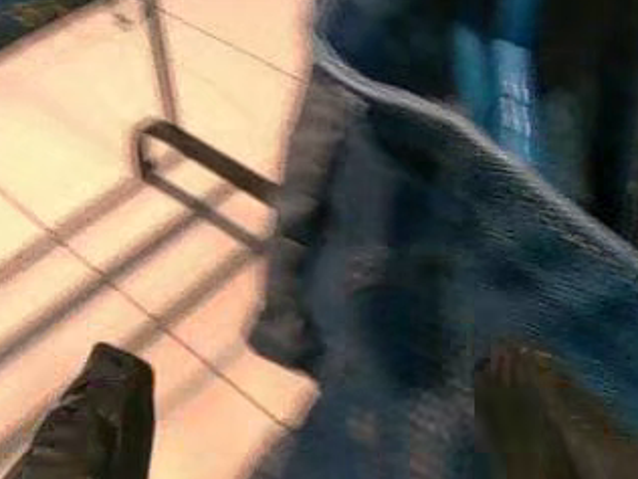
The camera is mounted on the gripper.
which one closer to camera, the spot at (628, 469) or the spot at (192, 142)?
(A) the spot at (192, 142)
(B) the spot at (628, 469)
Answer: (B) the spot at (628, 469)
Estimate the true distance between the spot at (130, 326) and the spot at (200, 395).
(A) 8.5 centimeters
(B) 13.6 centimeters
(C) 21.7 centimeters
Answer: (B) 13.6 centimeters
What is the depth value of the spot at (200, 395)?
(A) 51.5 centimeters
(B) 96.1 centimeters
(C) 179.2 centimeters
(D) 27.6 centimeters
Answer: (B) 96.1 centimeters
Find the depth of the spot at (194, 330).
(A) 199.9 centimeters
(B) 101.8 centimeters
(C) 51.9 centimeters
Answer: (B) 101.8 centimeters
